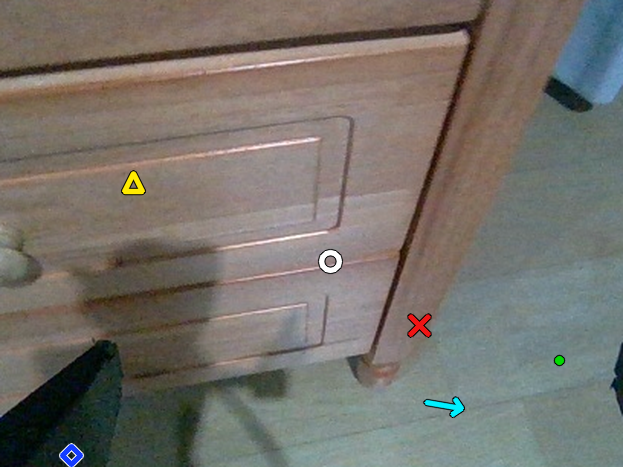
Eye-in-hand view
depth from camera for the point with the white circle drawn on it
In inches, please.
roughly 13.1 inches

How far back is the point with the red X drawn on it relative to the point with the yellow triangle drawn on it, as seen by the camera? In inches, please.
roughly 7.8 inches

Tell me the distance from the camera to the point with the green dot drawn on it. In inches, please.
roughly 22.7 inches

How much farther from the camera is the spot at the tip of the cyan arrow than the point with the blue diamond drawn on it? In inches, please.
roughly 18.4 inches

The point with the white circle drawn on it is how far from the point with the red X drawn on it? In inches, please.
roughly 5.4 inches

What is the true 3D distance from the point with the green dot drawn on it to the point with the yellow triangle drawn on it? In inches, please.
roughly 18.8 inches

